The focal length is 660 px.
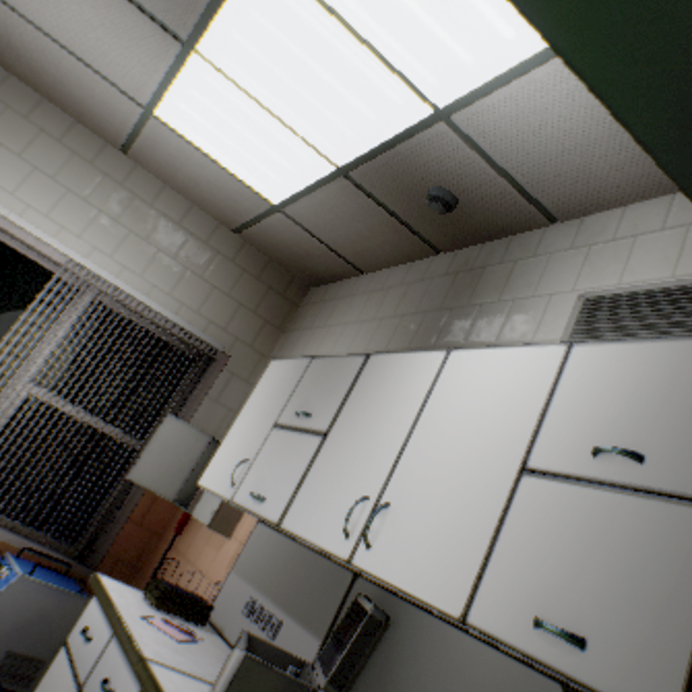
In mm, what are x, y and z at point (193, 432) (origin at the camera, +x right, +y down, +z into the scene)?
(-1056, 585, 5040)

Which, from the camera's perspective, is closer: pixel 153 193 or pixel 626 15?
pixel 626 15

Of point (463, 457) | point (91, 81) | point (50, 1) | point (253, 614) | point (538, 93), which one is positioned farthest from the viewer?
point (91, 81)

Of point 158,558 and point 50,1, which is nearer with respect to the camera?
point 50,1

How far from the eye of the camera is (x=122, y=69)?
3.90 metres

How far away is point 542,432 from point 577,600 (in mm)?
464

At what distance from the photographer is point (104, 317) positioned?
5242mm

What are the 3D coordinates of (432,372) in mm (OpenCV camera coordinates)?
(327, 87, 2405)

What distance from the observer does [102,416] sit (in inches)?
195

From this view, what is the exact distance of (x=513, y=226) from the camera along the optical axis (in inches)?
130

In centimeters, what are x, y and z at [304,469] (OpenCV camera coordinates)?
(-15, 49, 283)

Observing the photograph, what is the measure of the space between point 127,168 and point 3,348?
5.02ft

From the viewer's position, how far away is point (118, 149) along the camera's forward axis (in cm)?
507

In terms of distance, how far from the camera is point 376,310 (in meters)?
4.31

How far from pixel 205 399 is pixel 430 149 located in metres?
3.04

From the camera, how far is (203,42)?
127 inches

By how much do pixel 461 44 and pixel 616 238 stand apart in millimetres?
1029

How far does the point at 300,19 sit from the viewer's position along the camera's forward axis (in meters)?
2.71

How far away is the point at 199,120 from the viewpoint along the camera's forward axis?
158 inches

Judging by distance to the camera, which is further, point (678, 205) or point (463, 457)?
point (678, 205)

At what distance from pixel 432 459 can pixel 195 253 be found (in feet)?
12.2

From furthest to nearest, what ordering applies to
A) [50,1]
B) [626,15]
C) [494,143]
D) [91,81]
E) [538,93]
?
1. [91,81]
2. [50,1]
3. [494,143]
4. [538,93]
5. [626,15]

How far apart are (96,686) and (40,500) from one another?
2.41 m
